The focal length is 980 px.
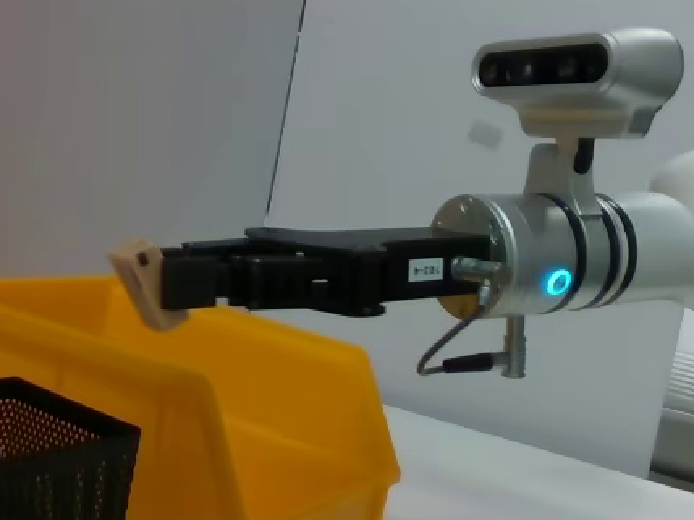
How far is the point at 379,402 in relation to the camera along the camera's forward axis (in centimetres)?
53.7

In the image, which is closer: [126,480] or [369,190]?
[126,480]

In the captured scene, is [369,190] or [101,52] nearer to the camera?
[101,52]

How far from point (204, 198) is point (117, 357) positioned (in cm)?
43.7

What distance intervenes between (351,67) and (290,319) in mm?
257

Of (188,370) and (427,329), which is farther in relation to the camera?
(427,329)

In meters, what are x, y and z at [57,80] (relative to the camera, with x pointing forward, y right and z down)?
(0.654, -0.189, -0.118)

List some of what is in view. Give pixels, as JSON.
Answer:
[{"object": "eraser", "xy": [139, 284]}]

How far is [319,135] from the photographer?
0.964 m

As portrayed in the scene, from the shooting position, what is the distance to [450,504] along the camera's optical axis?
67.8cm

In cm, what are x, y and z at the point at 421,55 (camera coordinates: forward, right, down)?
(92.7, 7.0, -19.2)

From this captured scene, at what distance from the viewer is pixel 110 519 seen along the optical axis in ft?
1.208

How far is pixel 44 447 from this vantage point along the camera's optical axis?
15.47 inches

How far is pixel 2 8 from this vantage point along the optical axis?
59.6cm

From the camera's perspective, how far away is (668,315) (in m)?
0.882

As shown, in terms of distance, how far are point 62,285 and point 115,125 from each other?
0.600 ft

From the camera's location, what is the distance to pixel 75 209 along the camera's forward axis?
27.65 inches

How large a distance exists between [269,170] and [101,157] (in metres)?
0.270
